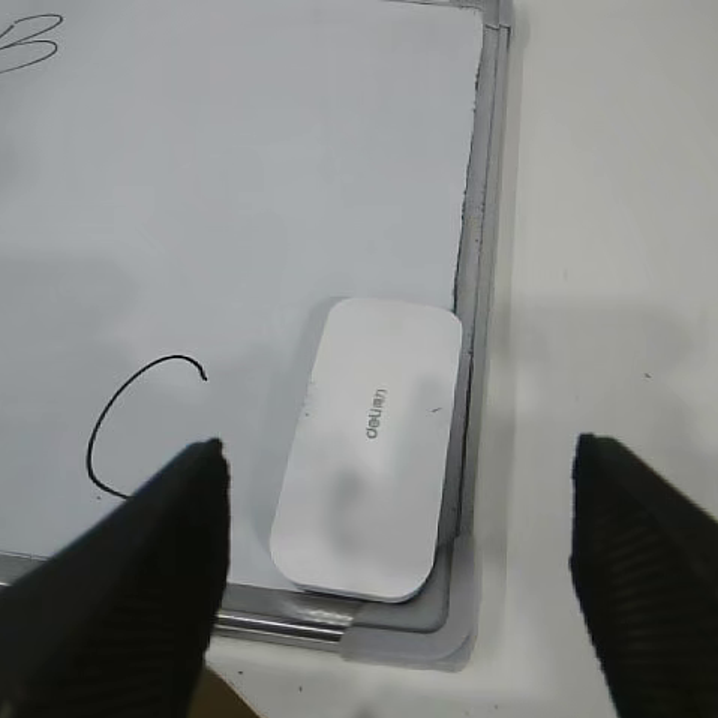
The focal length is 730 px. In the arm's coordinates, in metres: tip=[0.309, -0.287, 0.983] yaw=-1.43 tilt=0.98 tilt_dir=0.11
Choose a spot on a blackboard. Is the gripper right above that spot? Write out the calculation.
Blackboard: pixel (224, 225)
Going straight down, the gripper lands at: (371, 655)
Offset right in the picture ≈ -0.080 m
Offset up in the picture ≈ 0.219 m
Picture right, in the arm's axes = (cos(yaw), sin(yaw)) = (cos(-1.43), sin(-1.43)) = (0.140, -0.990)
Picture up, in the arm's axes = (-sin(yaw), cos(yaw)) = (0.990, 0.140)
Move = offset right · picture right + offset up · picture up = -0.080 · (0.140, -0.990) + 0.219 · (0.990, 0.140) = (0.206, 0.110) m
New position = tip + move = (0.309, -0.287) + (0.206, 0.110) = (0.515, -0.177) m
Distance to move = √(0.206² + 0.110²) = 0.234 m
Lined up (within 0.02 m)? 0.234 ≥ 0.02, so no
